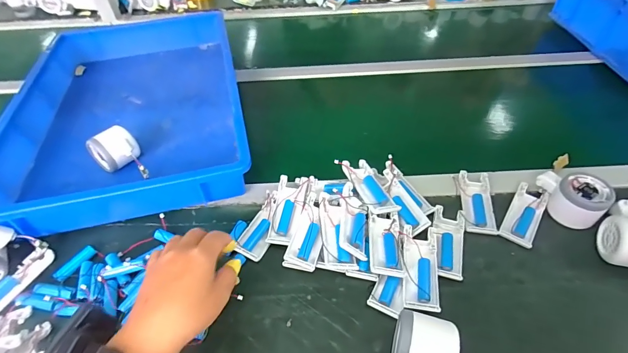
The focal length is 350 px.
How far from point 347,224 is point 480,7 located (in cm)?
88.7

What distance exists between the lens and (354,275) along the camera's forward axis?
420mm

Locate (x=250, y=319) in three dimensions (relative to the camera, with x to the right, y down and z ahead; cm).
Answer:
(-7.1, 16.1, 39.2)

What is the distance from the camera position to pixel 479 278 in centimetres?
41.9

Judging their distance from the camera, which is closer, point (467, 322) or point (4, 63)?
point (467, 322)

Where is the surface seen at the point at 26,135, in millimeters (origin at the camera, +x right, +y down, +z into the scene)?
(-460, -66, 559)

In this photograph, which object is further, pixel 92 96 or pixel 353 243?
pixel 92 96

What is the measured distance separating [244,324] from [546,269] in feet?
1.200

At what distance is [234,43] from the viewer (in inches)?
65.15

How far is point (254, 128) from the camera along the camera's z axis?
0.858m

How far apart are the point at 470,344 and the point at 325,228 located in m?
0.201

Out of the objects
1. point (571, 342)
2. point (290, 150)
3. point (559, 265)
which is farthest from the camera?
point (290, 150)

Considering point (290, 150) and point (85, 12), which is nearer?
point (290, 150)

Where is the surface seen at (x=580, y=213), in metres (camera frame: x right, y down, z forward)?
(0.347, 0.048, 0.454)

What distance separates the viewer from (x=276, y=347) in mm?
371

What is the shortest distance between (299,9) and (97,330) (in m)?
0.904

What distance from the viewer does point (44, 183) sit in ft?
1.708

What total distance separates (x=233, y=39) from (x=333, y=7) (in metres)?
0.783

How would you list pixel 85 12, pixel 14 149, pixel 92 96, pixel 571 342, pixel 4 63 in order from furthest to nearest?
pixel 4 63 → pixel 85 12 → pixel 92 96 → pixel 14 149 → pixel 571 342

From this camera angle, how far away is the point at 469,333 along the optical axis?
366mm

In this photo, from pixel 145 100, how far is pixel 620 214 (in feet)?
2.529

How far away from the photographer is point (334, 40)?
1417 millimetres

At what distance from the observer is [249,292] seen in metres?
0.415
